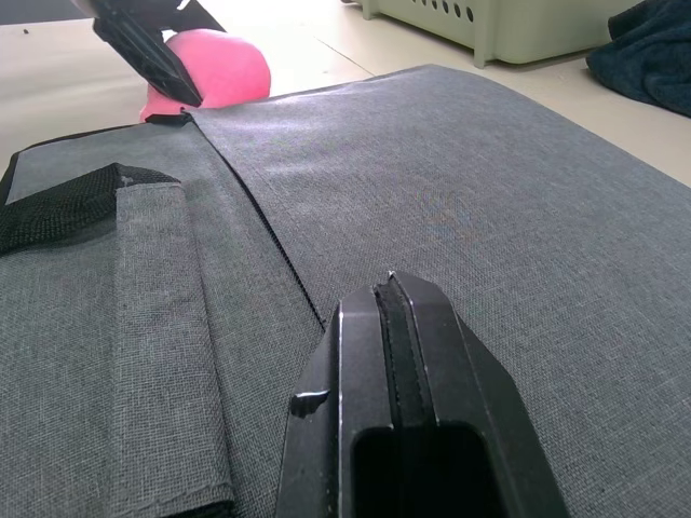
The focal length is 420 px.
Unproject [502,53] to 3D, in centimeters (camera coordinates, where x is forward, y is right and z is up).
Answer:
(38.5, 14.5, 18.7)

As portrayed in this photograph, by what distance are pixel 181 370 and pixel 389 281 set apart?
1.90 inches

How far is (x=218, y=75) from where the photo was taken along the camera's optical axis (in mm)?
267

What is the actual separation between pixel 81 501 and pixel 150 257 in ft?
0.20

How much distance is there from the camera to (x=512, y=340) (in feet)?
0.33

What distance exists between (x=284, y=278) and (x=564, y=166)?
122 mm

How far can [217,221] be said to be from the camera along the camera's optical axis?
14.1cm

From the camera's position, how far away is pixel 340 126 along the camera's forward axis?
196mm

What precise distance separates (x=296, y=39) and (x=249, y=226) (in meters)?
0.41

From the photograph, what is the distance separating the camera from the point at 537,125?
196 mm

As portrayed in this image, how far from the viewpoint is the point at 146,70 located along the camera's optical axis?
0.846 feet

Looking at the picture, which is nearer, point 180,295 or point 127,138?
point 180,295

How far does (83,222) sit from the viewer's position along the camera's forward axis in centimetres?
14.2

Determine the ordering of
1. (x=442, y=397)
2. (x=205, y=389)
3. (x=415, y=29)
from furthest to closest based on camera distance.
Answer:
(x=415, y=29) → (x=205, y=389) → (x=442, y=397)

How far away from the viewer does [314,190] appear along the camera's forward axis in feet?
0.49

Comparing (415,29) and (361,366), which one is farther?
(415,29)

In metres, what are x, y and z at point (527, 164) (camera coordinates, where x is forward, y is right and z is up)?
(0.167, 0.073, 0.037)

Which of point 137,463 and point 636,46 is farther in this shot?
point 636,46

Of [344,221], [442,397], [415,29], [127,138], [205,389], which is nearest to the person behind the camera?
[442,397]

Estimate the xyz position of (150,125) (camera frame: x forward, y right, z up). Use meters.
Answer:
(0.220, -0.102, 0.068)

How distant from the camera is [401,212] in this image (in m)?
0.14

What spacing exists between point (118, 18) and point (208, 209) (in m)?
0.19

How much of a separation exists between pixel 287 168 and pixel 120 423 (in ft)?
0.36
